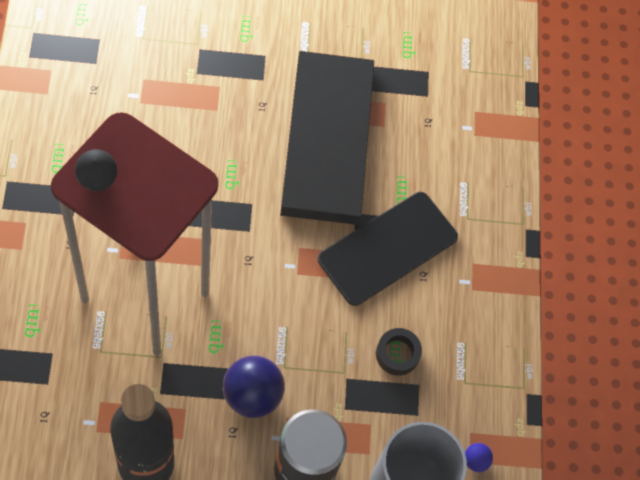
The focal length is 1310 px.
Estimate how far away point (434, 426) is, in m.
1.32
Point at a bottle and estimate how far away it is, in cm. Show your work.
Pixel: (142, 436)
Edges: (111, 433), (172, 431)
Size in pixels = √((172 − 111)² + (433 − 431)²) = 61 px
Actual size ≈ 5.8 cm
Distance = focal length × actual size / size in pixels = 1310 × 5.8 / 61 = 124.6 cm
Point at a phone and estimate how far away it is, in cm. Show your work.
Pixel: (387, 248)
Edges: (370, 221), (405, 274)
Size in pixels = √((405 − 370)² + (274 − 221)²) = 64 px
Actual size ≈ 7.6 cm
Distance = focal length × actual size / size in pixels = 1310 × 7.6 / 64 = 155.6 cm
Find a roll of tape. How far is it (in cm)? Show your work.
Pixel: (404, 338)
Edges: (388, 372), (408, 331)
Size in pixels = √((408 − 388)² + (372 − 331)²) = 46 px
Actual size ≈ 5.2 cm
Distance = focal length × actual size / size in pixels = 1310 × 5.2 / 46 = 148.1 cm
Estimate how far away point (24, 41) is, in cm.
158.5
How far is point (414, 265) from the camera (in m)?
1.50
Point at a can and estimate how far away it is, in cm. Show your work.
Pixel: (310, 447)
Edges: (279, 444), (346, 444)
Size in pixels = 346 − 279 = 67 px
Actual size ≈ 6.6 cm
Distance = focal length × actual size / size in pixels = 1310 × 6.6 / 67 = 129.0 cm
